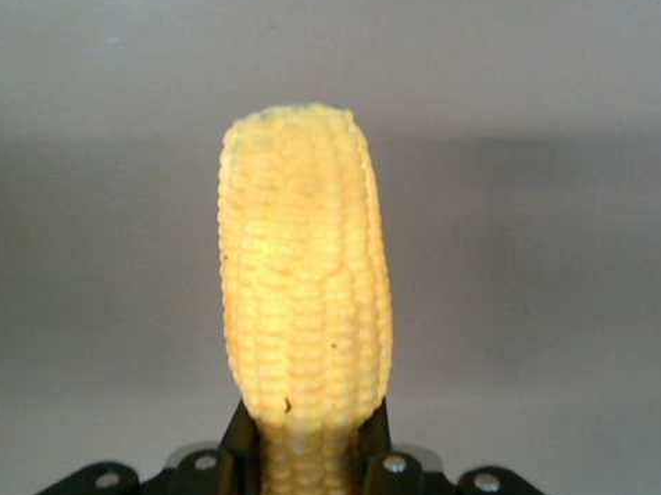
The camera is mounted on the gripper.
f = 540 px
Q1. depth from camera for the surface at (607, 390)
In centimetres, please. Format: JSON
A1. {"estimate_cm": 35.8}

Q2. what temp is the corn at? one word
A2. Unknown

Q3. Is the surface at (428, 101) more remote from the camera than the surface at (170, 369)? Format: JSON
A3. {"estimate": false}

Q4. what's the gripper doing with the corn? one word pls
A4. Holding

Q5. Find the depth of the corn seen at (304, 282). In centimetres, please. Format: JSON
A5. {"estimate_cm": 12.9}

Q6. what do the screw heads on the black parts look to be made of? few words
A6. silvery metal

